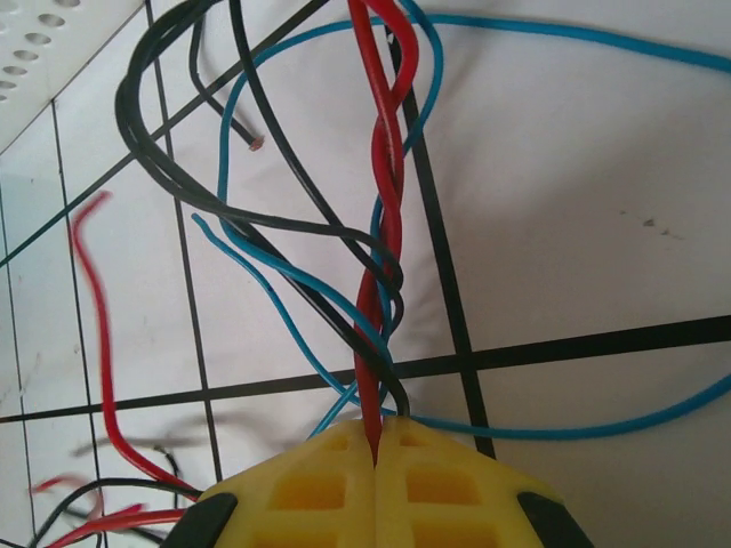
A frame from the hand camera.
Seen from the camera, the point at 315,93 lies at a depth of 12.3 cm.
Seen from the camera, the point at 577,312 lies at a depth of 8.4 cm.
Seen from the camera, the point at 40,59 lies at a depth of 19.5 cm.
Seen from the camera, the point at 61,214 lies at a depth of 23.1 cm.
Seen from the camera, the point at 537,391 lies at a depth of 8.9 cm.
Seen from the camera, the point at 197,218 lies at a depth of 15.6 cm.
